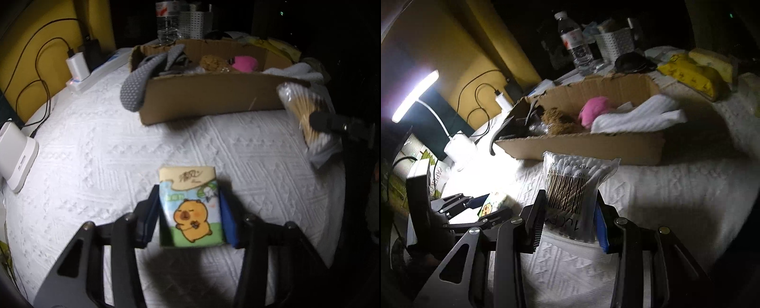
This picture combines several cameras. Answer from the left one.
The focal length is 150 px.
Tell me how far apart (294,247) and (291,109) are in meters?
0.121

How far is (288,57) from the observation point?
0.272m

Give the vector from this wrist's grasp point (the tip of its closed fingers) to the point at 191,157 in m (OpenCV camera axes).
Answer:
(0.004, -0.030, 0.018)

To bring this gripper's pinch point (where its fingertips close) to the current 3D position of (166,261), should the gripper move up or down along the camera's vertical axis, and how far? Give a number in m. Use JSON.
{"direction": "down", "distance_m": 0.055}

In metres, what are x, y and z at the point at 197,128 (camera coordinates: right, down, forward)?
(0.012, -0.029, 0.170)

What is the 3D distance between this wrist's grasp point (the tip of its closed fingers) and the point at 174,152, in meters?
0.044

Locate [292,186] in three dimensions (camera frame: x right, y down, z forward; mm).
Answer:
(120, 39, 132)

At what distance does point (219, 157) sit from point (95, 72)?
0.294 metres

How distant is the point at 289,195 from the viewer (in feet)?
0.416

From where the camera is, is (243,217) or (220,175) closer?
(243,217)

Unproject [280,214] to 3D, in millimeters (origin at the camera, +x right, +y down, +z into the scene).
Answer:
(94, 62, 116)

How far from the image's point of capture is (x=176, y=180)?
10.6 cm

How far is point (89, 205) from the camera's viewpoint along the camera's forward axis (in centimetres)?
11.5

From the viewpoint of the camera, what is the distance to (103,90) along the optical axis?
0.216 metres

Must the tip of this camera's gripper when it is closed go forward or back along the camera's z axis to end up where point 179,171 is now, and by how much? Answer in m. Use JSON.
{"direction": "back", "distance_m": 0.021}

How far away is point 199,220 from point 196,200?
0.58 inches

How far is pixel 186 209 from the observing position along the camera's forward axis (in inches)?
3.78

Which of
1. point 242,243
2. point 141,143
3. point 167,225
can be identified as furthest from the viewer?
point 141,143

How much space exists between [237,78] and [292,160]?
120mm

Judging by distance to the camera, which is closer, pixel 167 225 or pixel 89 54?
pixel 167 225

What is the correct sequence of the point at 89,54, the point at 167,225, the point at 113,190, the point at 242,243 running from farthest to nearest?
the point at 89,54
the point at 113,190
the point at 167,225
the point at 242,243

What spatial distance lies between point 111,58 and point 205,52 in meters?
0.223

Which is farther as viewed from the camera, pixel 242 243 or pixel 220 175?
pixel 220 175

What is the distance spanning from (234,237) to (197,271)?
2.33 inches

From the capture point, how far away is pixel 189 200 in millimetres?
99

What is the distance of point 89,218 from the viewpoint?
107mm

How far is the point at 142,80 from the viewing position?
106mm
